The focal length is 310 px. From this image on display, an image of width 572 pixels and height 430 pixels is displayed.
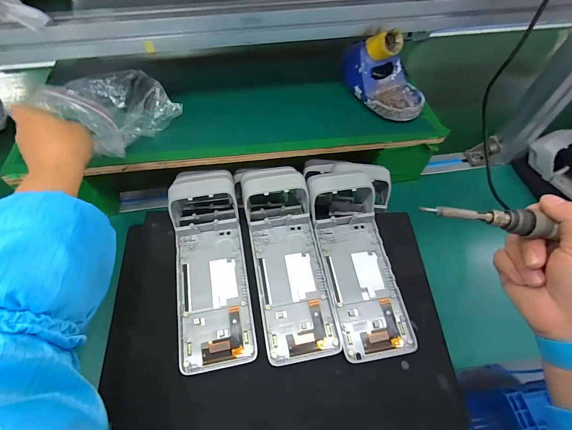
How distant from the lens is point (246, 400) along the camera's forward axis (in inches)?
11.73

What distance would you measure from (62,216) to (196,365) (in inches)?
7.50

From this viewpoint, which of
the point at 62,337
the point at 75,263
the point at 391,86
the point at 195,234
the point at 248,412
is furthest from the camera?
the point at 391,86

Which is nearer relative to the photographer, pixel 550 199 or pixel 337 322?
pixel 550 199

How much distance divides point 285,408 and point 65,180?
0.967 ft

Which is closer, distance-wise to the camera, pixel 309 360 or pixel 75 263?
pixel 75 263

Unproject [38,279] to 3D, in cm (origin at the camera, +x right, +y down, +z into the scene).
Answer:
(-16.6, 4.3, 20.6)

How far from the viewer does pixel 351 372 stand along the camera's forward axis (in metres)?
0.319

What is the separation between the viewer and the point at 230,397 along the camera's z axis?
29.8cm

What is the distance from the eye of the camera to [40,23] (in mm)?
372

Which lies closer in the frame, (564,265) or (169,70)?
(564,265)

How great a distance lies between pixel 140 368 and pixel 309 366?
6.91 inches

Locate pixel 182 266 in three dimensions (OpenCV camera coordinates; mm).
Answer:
(-125, 63, 370)

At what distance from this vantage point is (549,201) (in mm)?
236

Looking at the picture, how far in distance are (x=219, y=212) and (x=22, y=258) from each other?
229 mm

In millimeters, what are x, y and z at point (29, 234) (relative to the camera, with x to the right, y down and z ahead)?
(-182, 14, 219)

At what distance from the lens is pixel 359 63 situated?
45.0 centimetres

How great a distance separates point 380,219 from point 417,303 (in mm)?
110

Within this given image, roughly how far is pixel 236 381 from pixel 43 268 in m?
0.200

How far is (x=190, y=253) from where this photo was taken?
0.379 m

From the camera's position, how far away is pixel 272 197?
1.601 feet

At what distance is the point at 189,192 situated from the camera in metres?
0.376

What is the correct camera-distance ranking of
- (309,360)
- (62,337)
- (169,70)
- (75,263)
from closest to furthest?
1. (62,337)
2. (75,263)
3. (309,360)
4. (169,70)
